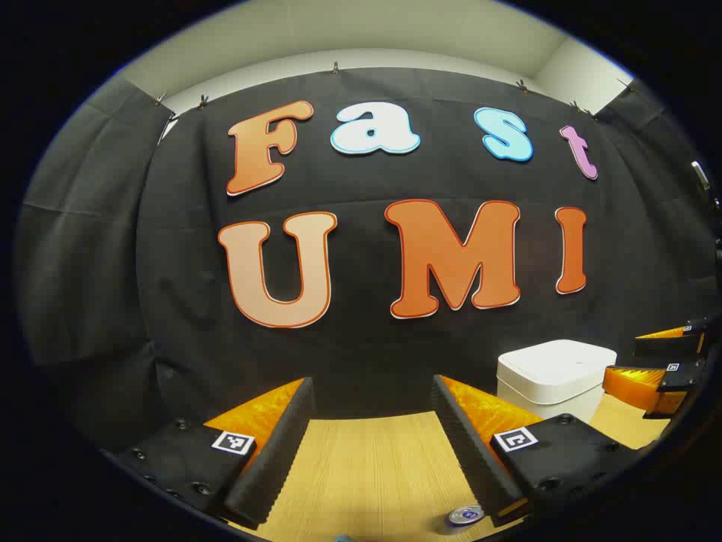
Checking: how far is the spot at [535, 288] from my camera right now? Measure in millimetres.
405

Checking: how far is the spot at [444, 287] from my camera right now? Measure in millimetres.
408

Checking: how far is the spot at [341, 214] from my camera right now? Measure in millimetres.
411

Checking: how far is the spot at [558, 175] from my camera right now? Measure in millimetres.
395

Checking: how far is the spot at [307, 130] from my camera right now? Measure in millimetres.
395

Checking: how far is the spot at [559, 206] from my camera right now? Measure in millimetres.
397

